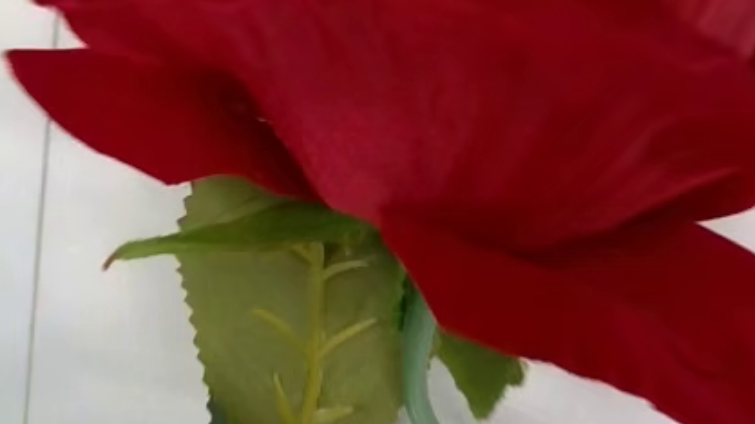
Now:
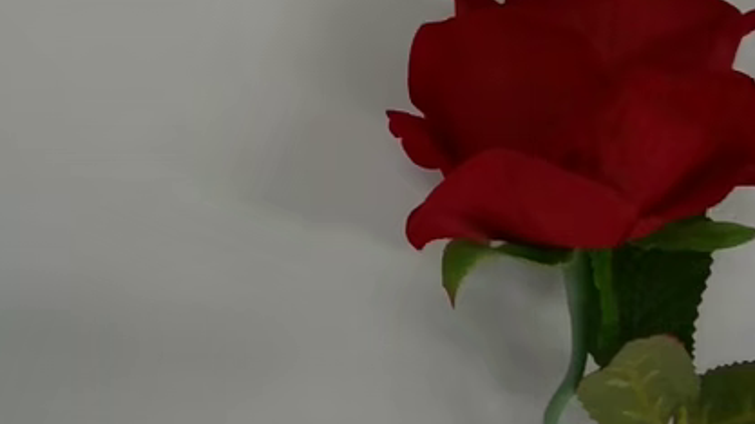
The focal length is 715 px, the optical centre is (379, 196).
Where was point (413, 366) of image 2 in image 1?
out of view
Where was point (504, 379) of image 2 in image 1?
out of view
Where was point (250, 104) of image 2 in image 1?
out of view
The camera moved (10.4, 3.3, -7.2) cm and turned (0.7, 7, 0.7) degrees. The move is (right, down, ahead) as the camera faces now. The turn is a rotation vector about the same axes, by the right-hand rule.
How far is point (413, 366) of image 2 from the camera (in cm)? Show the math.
Same point in image 1: out of view, so can't triangulate
Depth by eye ≈ 22.1 cm
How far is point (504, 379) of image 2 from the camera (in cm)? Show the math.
Same point in image 1: out of view, so can't triangulate
Depth by eye ≈ 22.2 cm
